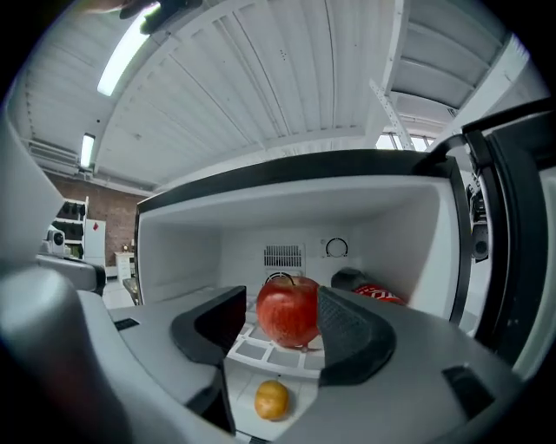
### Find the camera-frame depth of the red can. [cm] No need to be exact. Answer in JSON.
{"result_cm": 10}

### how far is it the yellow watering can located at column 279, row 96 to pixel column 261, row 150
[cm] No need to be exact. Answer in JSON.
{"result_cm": null}

